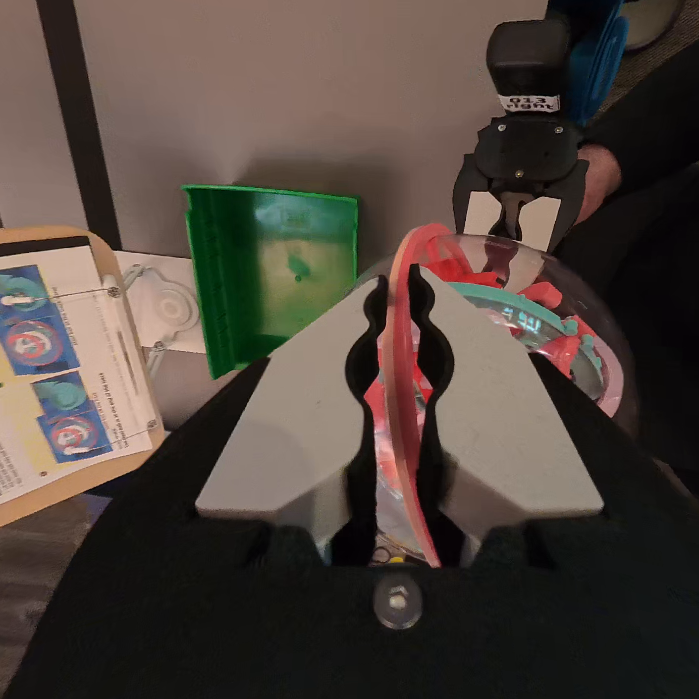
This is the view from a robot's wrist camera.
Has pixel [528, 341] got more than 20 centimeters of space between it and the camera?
no
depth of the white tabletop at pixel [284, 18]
roughly 47.2 centimeters
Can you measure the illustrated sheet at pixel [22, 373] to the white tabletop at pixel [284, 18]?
roughly 50.3 centimeters
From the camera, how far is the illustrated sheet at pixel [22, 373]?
roughly 50.1 centimeters
